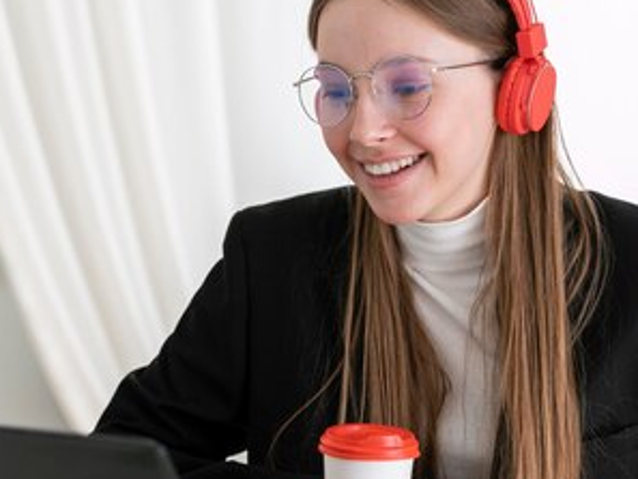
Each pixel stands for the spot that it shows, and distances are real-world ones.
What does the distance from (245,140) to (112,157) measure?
10.0 inches

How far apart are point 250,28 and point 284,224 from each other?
134cm

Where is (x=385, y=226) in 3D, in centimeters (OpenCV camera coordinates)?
(7, -1, 186)

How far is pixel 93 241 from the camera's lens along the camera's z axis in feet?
10.6

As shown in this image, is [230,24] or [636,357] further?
[230,24]

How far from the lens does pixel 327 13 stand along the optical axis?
175cm

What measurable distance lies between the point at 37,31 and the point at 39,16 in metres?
0.03

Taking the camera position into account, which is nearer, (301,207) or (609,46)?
(301,207)

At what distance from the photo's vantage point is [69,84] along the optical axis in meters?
3.17

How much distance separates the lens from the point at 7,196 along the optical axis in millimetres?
3189

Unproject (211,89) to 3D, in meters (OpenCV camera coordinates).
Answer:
(-0.19, -0.27, 3.20)

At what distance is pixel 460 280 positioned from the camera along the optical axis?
6.07 feet

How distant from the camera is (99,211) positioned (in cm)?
321

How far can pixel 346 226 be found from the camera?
1943mm

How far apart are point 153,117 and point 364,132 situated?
5.06ft

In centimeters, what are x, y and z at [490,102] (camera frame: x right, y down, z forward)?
(17, -14, 176)

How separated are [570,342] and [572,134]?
164 centimetres

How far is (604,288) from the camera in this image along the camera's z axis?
1802 millimetres

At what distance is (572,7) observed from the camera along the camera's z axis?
3.34 meters

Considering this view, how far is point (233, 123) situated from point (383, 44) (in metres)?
1.60
